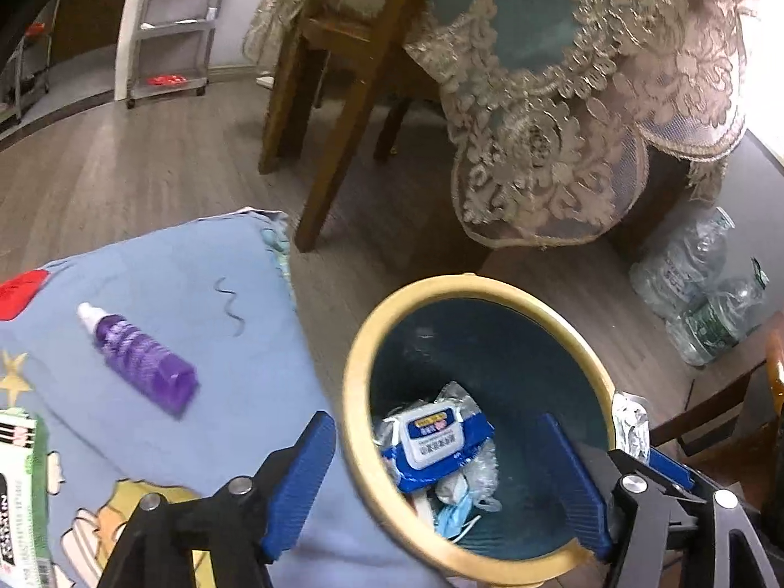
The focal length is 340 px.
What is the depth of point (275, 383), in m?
0.21
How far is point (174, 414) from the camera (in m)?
0.17
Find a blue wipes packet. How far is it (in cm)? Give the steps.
Location: (428, 440)
Endpoints: (415, 404), (453, 472)
Span in pixels = √((453 - 415)² + (472 - 404)²) = 78 px
Real span ≈ 9.1 cm
Depth = focal length × real span / span in pixels = 340 × 9.1 / 78 = 39.7 cm
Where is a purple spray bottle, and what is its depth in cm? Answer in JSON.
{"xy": [165, 378], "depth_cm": 15.6}
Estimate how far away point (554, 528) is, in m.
0.26
